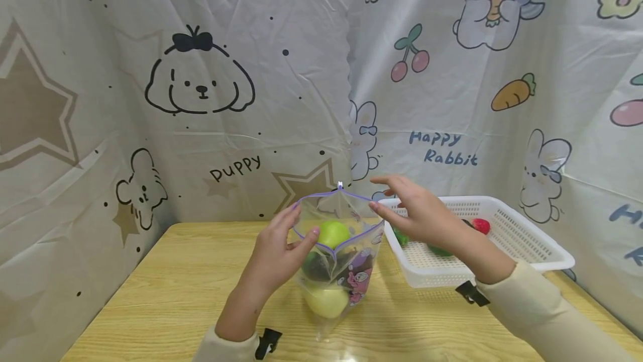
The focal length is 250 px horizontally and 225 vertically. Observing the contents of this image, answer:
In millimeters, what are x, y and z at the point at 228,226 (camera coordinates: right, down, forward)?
(-287, 146, 724)

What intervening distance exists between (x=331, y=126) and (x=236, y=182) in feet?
1.006

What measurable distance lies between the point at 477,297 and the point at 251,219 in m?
0.601

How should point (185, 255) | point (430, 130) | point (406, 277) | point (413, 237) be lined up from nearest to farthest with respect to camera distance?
point (413, 237) → point (406, 277) → point (185, 255) → point (430, 130)

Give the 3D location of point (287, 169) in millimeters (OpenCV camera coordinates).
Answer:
(-106, -35, 666)

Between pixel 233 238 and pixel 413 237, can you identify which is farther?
pixel 233 238

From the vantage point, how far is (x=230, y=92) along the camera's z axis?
0.569 metres

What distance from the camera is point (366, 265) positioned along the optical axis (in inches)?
18.35

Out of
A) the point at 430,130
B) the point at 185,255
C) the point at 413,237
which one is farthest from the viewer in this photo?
the point at 430,130

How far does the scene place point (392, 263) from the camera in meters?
0.607

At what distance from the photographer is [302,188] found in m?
0.868

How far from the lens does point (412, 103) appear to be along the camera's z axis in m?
0.659

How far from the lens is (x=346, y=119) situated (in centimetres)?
62.3

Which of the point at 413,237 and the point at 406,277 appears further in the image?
the point at 406,277

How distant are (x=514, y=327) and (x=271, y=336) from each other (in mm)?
303

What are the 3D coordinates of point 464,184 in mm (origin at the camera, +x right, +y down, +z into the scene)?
(412, 11, 749)

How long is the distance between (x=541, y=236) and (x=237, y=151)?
2.416ft

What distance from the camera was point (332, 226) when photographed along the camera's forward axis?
1.671 feet

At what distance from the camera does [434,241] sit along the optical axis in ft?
1.069

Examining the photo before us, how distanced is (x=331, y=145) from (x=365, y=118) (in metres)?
0.118

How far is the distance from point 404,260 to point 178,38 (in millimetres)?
681

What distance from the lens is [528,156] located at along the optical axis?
0.617 metres

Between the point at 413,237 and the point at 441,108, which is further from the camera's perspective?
the point at 441,108
